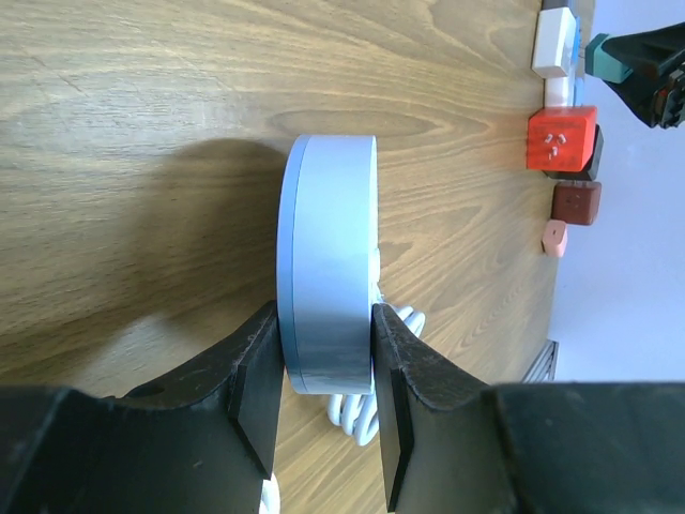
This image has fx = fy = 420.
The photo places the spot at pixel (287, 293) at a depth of 12.0 cm.
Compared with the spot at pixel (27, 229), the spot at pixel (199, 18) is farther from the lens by 2.8 cm.
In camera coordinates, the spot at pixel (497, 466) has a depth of 3.2 cm.
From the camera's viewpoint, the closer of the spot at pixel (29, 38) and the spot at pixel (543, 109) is the spot at pixel (29, 38).
